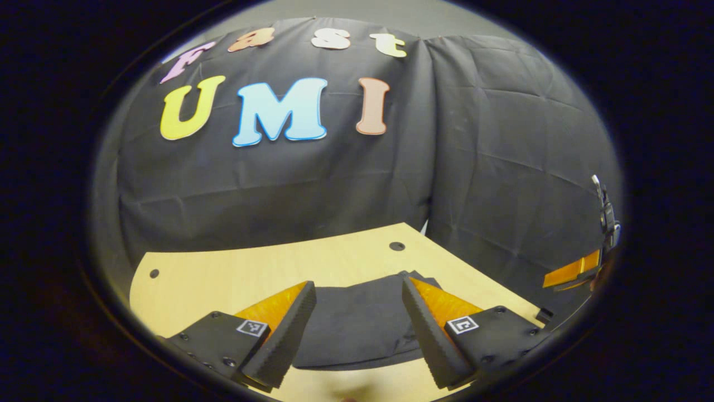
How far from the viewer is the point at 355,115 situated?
2.149 ft

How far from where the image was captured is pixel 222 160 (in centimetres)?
49.7

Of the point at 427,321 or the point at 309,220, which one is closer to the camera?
the point at 427,321

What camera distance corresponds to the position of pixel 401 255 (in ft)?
1.752

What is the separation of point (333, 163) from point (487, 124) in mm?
735

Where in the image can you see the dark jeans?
[357, 329]

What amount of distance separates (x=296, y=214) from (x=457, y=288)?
632 millimetres

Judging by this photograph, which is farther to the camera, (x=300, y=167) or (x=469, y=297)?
(x=300, y=167)

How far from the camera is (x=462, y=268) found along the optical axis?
0.446 metres

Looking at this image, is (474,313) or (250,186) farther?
(250,186)

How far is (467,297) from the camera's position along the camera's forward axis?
0.329 m

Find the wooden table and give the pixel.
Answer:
(251, 262)

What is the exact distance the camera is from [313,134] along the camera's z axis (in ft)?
2.018

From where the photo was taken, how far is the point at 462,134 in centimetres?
68.4

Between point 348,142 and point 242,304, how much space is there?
720mm

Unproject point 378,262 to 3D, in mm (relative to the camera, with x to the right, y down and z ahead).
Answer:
(65, 204, 505)

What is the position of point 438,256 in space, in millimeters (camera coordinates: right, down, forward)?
(270, 203, 519)

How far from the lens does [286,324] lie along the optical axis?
6.7 cm

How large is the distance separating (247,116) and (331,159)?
395 mm
